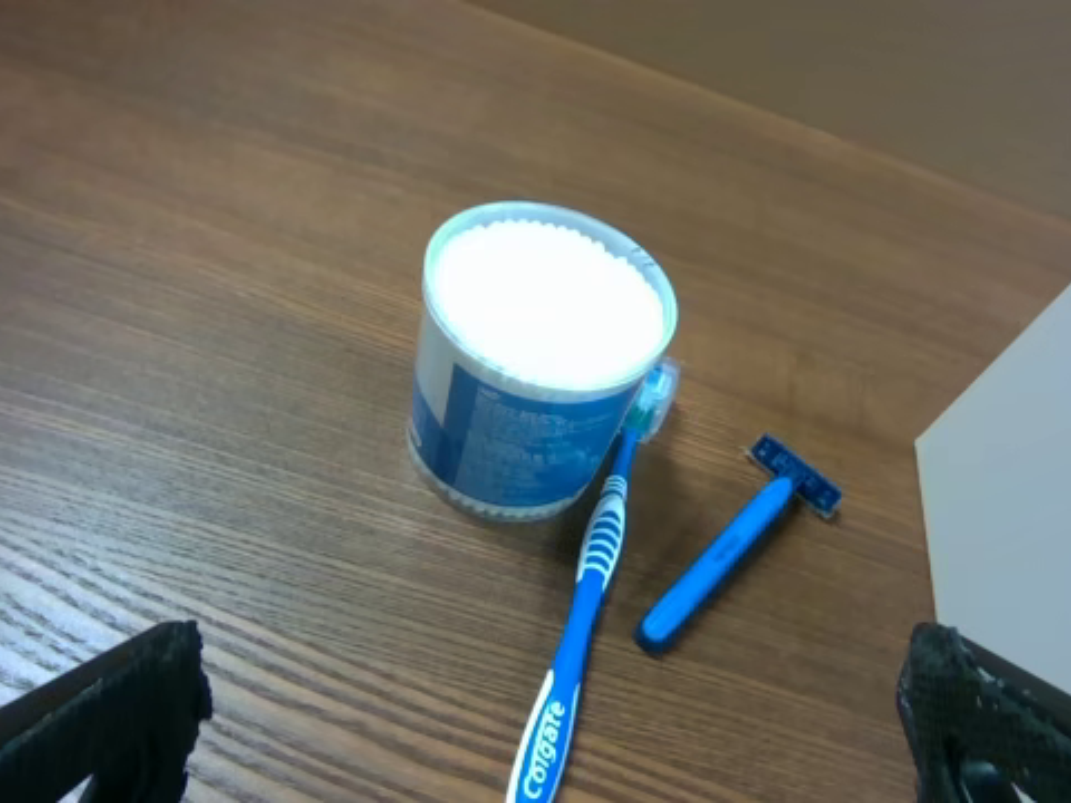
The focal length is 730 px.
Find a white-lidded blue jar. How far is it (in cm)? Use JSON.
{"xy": [507, 431], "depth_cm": 22.3}
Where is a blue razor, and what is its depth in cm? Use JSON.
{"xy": [795, 482], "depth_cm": 29.8}
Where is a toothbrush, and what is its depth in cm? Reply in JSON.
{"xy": [543, 750], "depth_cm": 21.1}
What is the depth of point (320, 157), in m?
0.380
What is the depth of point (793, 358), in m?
0.364
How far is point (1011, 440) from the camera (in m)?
0.274
